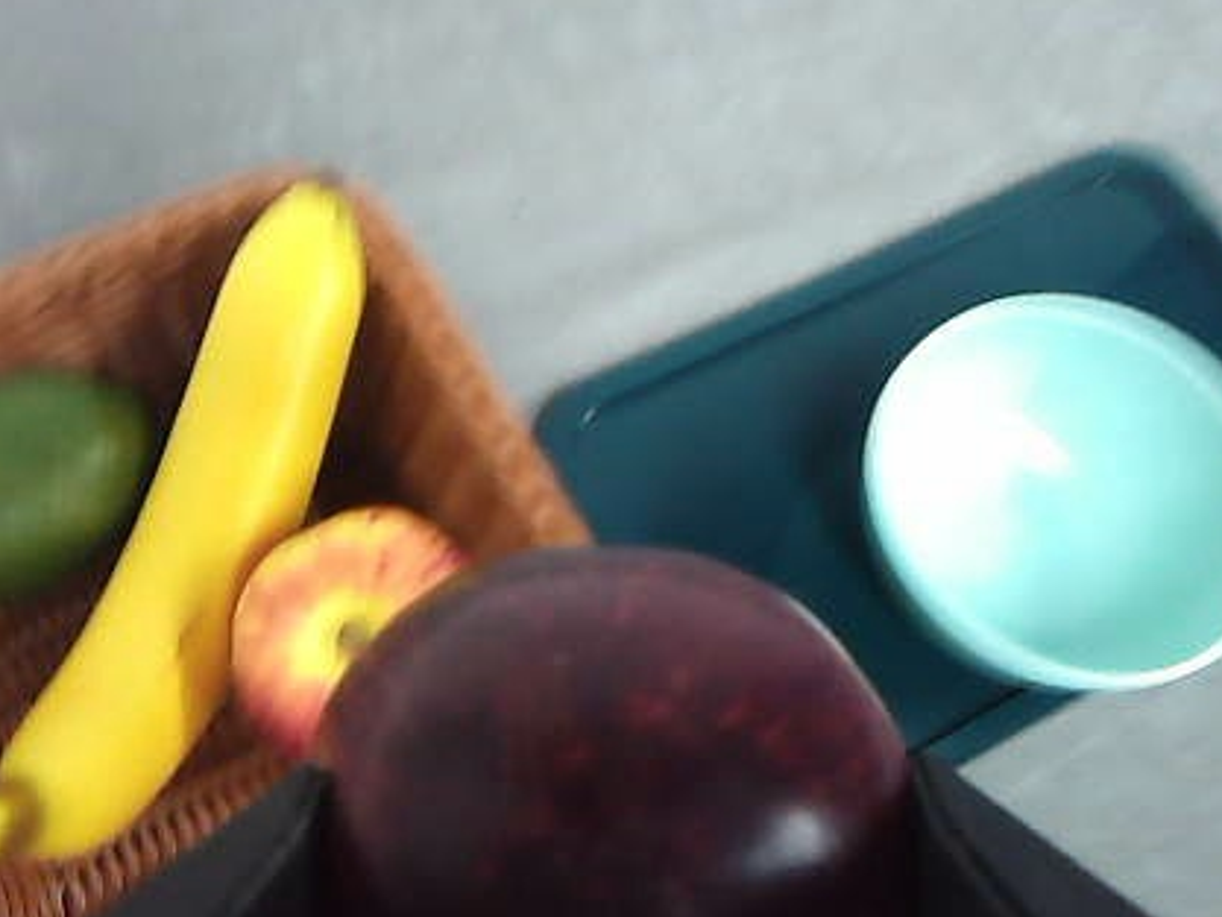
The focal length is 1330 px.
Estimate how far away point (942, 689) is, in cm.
42.0
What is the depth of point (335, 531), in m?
0.338
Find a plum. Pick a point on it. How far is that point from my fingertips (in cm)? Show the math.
Where the fingertips would meet: at (633, 799), depth ≈ 12.3 cm
Plum: at (616, 845), depth ≈ 10.3 cm
Forward = object depth - fingertip depth = 10.3 - 12.3 = -2.0 cm
Right of the fingertips ≈ -0.1 cm
Down from the fingertips ≈ -0.1 cm
Distance = √(forward² + right² + down²) = √((-2.0)² + (-0.1)² + (-0.1)²) = 2.0 cm
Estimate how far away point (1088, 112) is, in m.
0.517
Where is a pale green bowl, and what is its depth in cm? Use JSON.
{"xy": [1074, 476], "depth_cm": 44.3}
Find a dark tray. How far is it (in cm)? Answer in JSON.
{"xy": [713, 446], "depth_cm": 44.3}
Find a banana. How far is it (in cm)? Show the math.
Pixel: (109, 728)
Edge pixels: (32, 856), (356, 229)
Span in the image = √((356 - 32)² + (856 - 229)²) = 706 px
Actual span ≈ 18.4 cm
Distance from the camera = focal length × actual span / span in the image = 1330 × 18.4 / 706 = 34.7 cm
